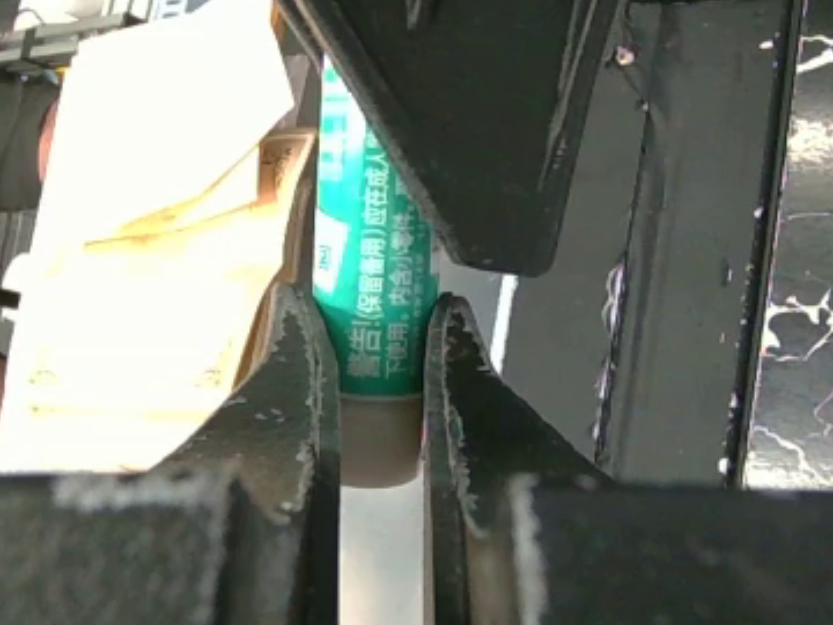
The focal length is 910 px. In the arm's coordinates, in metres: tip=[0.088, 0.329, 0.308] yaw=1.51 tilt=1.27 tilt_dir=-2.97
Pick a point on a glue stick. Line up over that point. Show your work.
Glue stick: pixel (376, 288)
Spot straight below the gripper: (816, 419)
Error right in the image: about 0.011 m (measured parallel to the ground, though from here the point appears left of the landing spot)
Error up in the image: about 0.000 m
Image right, in the arm's axes = (cos(yaw), sin(yaw)) = (cos(1.51), sin(1.51)) = (0.061, 0.998)
Image up, in the arm's axes = (-sin(yaw), cos(yaw)) = (-0.998, 0.061)
Move = error right * image right + error up * image up = 0.011 * (0.061, 0.998) + 0.000 * (-0.998, 0.061) = (0.001, 0.011) m
Goal = tip + move = (0.088, 0.329) + (0.001, 0.011) = (0.089, 0.340) m
Distance to move = sqrt(0.001^2 + 0.011^2) = 0.011 m
Lined up before moving (within 0.02 m)? 0.011 < 0.02, so yes
